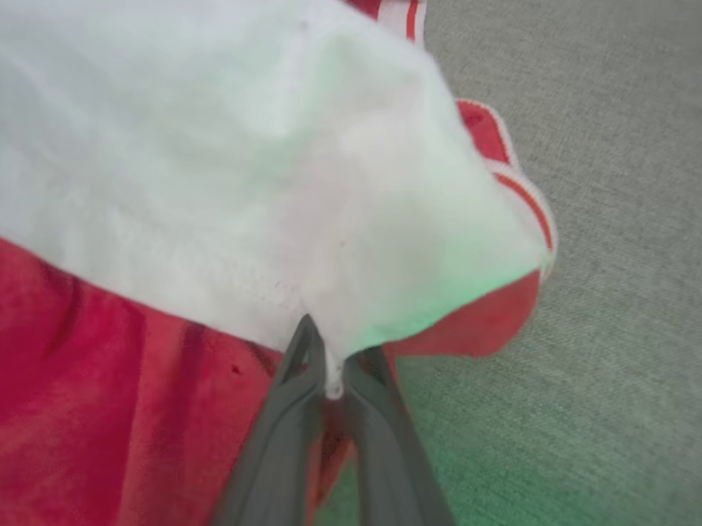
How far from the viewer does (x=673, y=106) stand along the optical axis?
0.509ft

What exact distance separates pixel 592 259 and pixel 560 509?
0.069m

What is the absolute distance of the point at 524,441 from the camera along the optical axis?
4.05 inches

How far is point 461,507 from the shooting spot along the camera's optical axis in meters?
0.098

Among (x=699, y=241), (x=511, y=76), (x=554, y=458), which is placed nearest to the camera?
(x=554, y=458)

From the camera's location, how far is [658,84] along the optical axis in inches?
6.36

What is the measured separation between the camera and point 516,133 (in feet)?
0.481

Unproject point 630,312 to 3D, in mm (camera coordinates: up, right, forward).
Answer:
(-14, 78, 116)

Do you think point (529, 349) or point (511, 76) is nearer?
point (529, 349)

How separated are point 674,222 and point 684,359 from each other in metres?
0.045

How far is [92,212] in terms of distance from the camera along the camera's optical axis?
11.6cm

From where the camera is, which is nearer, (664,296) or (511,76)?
(664,296)

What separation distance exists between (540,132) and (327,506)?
0.138 metres

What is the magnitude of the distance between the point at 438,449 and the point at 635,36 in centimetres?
19.8

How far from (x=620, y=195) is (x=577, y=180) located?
0.014 meters

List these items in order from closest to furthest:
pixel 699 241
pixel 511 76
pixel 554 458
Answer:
pixel 554 458 < pixel 699 241 < pixel 511 76

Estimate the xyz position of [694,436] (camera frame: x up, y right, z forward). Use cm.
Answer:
(-4.3, 8.5, 10.2)

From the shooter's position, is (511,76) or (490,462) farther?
(511,76)

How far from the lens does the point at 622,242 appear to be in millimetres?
126

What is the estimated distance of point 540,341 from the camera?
0.113 meters

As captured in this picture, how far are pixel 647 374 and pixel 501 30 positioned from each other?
0.497ft

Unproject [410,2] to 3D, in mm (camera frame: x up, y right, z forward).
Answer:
(121, 27, 184)

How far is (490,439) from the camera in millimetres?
103
